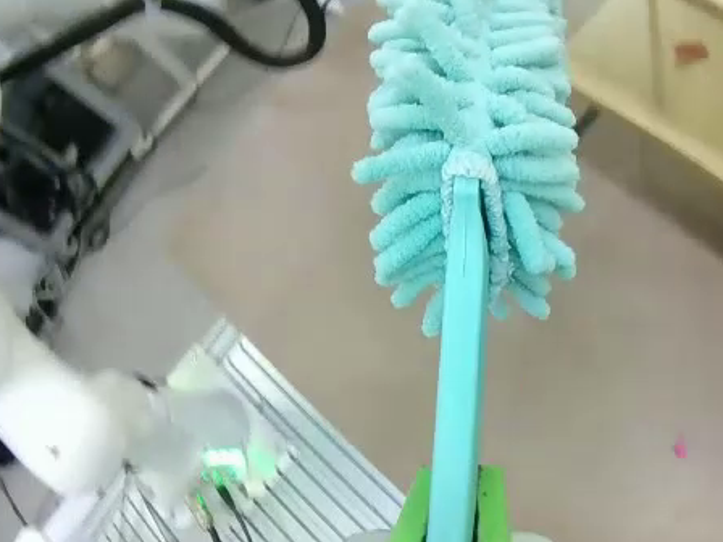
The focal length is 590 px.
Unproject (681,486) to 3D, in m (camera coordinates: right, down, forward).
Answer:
(0.301, 0.198, 0.471)

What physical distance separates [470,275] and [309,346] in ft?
1.945

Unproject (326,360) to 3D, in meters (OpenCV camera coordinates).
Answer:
(-0.042, 0.106, 0.697)

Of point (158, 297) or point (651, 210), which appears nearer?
point (651, 210)

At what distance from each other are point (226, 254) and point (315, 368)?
22.1cm

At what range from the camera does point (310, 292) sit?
28.57 inches

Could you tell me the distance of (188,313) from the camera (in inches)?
66.26

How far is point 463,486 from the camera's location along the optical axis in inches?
4.38

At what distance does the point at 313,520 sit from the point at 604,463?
0.362 m

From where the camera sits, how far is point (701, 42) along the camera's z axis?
0.581 m

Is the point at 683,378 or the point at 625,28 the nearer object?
the point at 683,378

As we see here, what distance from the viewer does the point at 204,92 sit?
1944 millimetres

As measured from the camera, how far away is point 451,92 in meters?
0.152

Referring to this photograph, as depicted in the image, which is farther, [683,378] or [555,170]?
[683,378]

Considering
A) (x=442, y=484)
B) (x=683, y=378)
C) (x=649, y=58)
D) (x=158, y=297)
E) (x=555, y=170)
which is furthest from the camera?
(x=158, y=297)

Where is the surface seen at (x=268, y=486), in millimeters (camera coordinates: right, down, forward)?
(-125, 280, 733)

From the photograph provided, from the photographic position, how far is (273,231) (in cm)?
77.9

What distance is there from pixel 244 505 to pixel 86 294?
148.3cm

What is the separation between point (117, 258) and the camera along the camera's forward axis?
1.909 metres

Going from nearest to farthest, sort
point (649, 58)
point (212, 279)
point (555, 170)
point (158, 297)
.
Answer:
point (555, 170) < point (649, 58) < point (212, 279) < point (158, 297)

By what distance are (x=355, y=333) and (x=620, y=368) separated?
29.9cm

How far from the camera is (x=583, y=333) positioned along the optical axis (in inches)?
22.03

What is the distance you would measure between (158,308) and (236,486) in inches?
44.19
